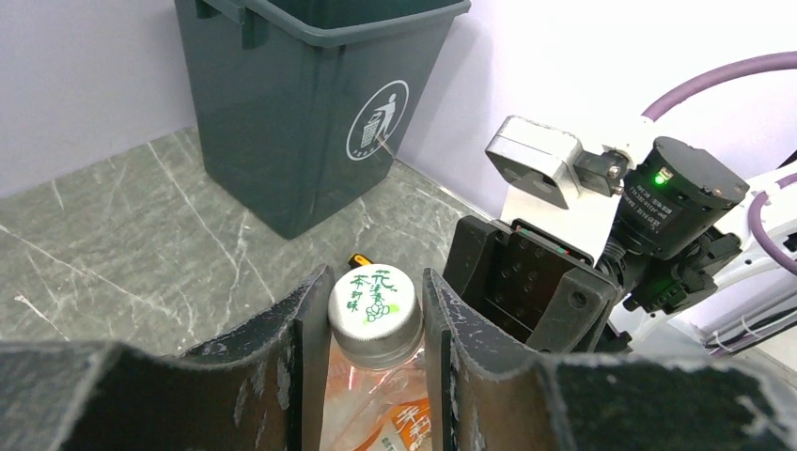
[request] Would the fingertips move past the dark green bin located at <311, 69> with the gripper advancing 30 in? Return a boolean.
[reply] True
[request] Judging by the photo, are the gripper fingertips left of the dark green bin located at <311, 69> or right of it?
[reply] Right.
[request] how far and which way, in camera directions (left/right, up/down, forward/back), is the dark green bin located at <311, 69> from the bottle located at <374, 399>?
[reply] Left: 2.8 in, up: 9.6 in, forward: 7.2 in.
